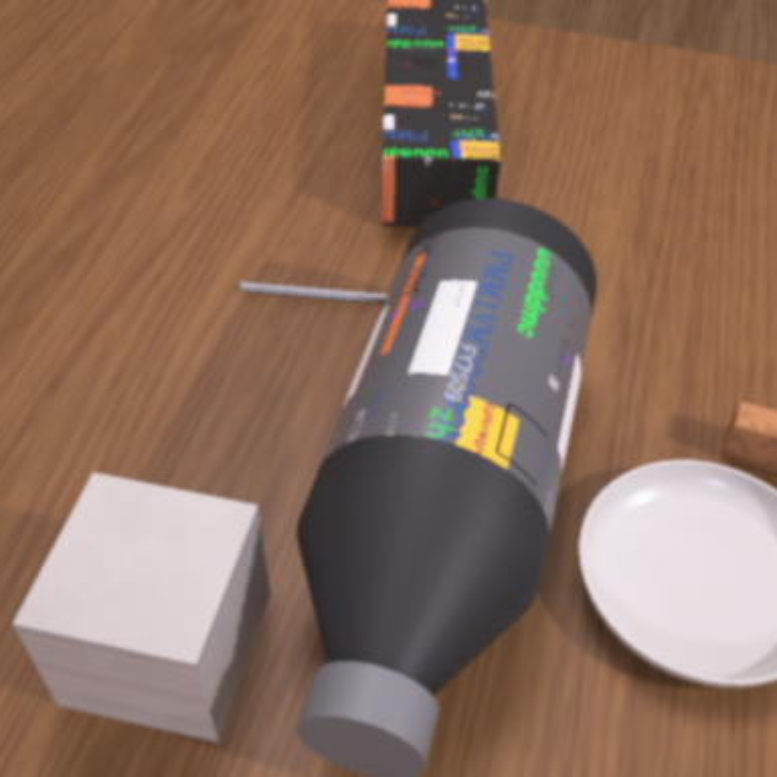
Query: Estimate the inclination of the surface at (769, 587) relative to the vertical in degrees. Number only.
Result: 90
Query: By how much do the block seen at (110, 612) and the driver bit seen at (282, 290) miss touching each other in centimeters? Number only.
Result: 11.7
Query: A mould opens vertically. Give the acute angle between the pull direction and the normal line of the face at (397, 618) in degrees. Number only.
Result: 31
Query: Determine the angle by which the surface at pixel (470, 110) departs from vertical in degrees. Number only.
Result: 90
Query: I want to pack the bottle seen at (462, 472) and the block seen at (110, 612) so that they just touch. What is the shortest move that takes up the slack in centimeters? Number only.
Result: 0.9
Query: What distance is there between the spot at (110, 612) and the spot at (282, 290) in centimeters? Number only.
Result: 16.1
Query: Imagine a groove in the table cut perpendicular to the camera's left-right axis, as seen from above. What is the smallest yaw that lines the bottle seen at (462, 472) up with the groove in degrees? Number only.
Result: 14
